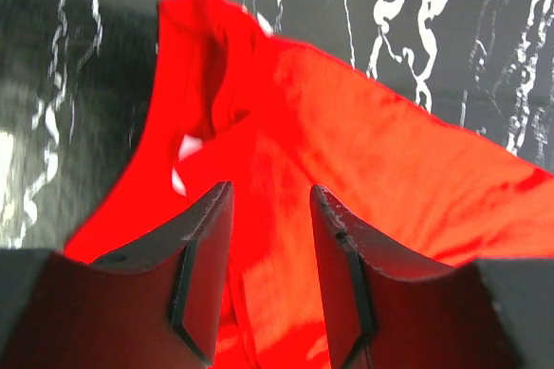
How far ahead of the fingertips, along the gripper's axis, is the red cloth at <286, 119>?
5.8 centimetres

